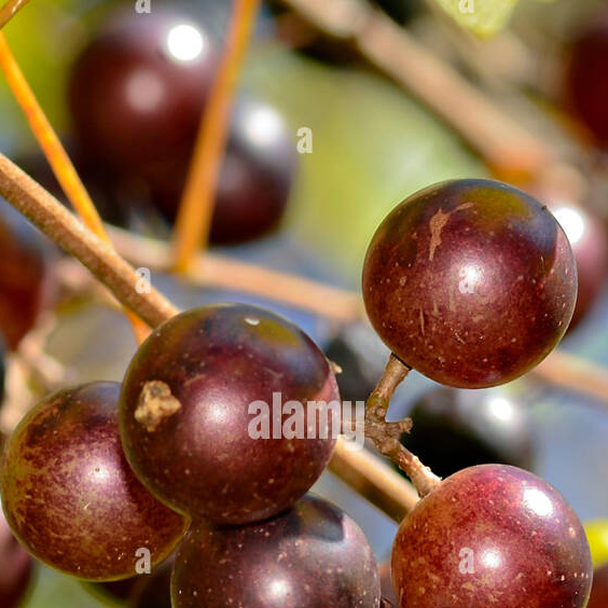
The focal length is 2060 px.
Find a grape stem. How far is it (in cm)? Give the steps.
Location: (395, 430)
Edges: (389, 353), (418, 496)
Apparent size = sqrt((418 - 389)^2 + (496 - 353)^2) = 146 px
Real size: about 1.4 cm
Distance from the camera = focal length * real size / apparent size = 2060 * 1.4 / 146 = 19.8 cm
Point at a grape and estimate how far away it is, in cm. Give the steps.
Location: (228, 412)
Edges: (138, 353), (320, 473)
Apparent size = sqrt((320 - 138)^2 + (473 - 353)^2) = 218 px
Real size: about 2.0 cm
Distance from the camera = focal length * real size / apparent size = 2060 * 2.0 / 218 = 18.9 cm
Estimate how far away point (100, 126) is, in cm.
30.1
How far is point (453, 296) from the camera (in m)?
0.193
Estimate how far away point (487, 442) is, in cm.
24.8
